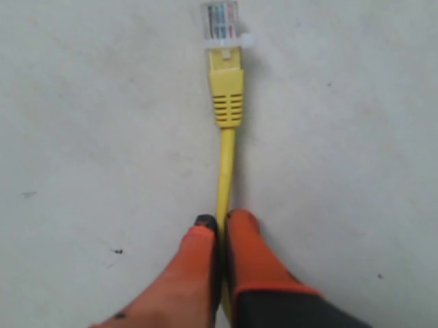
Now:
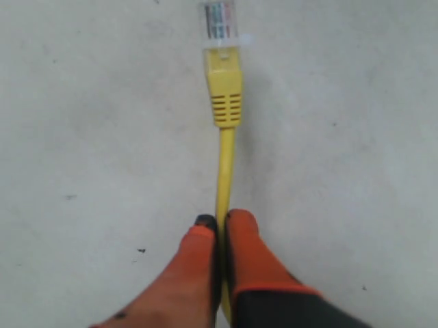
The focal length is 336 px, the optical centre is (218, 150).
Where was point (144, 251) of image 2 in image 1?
[121, 252]
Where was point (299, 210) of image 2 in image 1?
[298, 192]
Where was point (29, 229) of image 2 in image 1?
out of view
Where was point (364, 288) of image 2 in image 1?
[379, 276]
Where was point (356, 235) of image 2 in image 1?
[367, 216]
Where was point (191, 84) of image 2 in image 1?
[159, 49]
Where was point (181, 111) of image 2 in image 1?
[150, 83]
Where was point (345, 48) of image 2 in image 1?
out of view
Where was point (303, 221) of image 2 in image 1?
[304, 204]
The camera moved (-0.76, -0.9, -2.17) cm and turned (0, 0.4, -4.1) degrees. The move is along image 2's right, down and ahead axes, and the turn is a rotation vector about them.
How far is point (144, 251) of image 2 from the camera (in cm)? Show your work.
Match in image 1: (121, 252)
Lens distortion: small
Without the rotation = (121, 252) rotated by (0, -0.4, 4.1) degrees = (111, 245)
Parallax in x = 111 - 144 = -33 px
Pixels from centre = 111 - 218 = -107 px
Depth = (focal length * move right - pixels from centre * move ahead) / parallax = (336 * (-0.76) - (-107) * (-2.17)) / (-33) = (-255.36 - 232.19) / (-33) = -487.55 / (-33) = 14.8 cm
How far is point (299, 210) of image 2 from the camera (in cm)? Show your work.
Match in image 1: (298, 192)
Lens distortion: small
Without the rotation = (298, 192) rotated by (0, -0.4, 4.1) degrees = (292, 197)
Parallax in y = 197 - 210 = -13 px
Pixels from centre = 197 - 150 = 47 px
Depth = (focal length * move down - pixels from centre * move ahead) / parallax = (336 * (-0.9) - 47 * (-2.17)) / (-13) = (-302.4 - (-101.99)) / (-13) = -200.41 / (-13) = 15.4 cm
